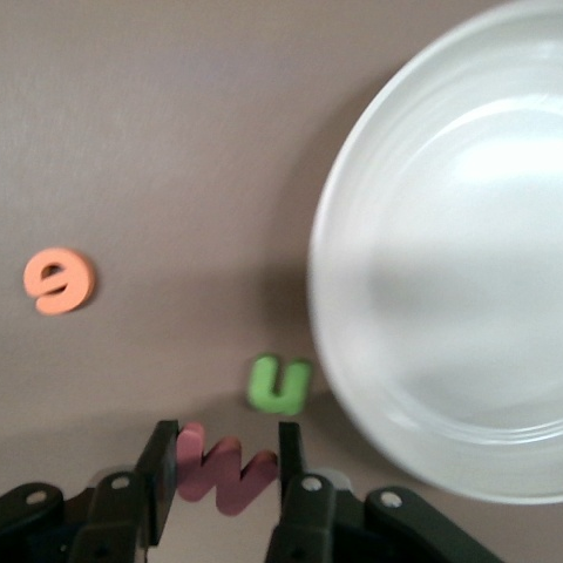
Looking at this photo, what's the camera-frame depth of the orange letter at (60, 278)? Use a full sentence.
Relative to the camera, the orange letter at (60, 278) sits at a depth of 18.2 centimetres.
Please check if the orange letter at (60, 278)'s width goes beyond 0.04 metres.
No.
